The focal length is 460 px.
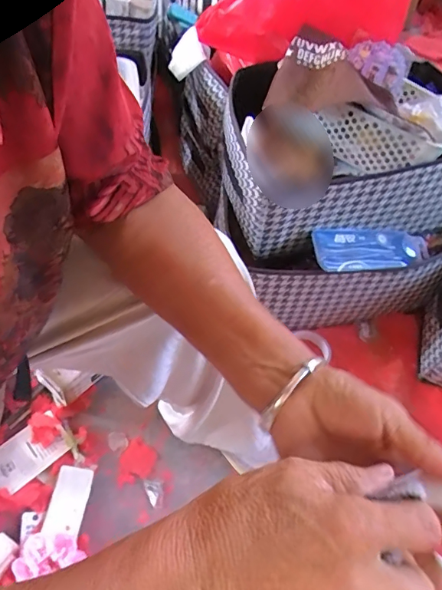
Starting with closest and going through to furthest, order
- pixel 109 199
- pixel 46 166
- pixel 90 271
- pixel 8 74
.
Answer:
1. pixel 8 74
2. pixel 46 166
3. pixel 109 199
4. pixel 90 271

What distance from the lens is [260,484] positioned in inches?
9.15

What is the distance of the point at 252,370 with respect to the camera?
0.31 metres

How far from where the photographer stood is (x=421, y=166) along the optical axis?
0.69 meters

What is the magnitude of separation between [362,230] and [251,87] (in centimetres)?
29.8

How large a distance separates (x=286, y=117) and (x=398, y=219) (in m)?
0.26

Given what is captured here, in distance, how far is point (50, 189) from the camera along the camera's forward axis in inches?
10.14

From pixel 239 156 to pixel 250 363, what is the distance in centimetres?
46.9

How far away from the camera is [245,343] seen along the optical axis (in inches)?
12.24

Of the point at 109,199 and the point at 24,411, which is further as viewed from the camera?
the point at 24,411

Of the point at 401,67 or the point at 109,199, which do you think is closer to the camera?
the point at 109,199

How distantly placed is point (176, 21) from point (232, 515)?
1148mm

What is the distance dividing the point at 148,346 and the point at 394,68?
686mm

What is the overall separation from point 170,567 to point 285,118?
628mm

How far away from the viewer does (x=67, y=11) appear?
0.705 feet

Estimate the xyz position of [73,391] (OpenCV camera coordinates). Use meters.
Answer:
(-0.237, 0.153, 0.746)

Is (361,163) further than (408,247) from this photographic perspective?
No

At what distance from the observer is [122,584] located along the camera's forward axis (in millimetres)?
208

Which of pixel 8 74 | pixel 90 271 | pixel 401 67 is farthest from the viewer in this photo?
pixel 401 67

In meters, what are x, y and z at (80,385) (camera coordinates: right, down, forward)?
(-0.228, 0.144, 0.752)

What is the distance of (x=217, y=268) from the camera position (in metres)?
0.33

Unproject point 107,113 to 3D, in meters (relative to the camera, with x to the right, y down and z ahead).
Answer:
(-0.069, -0.110, 0.272)

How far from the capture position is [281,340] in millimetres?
314
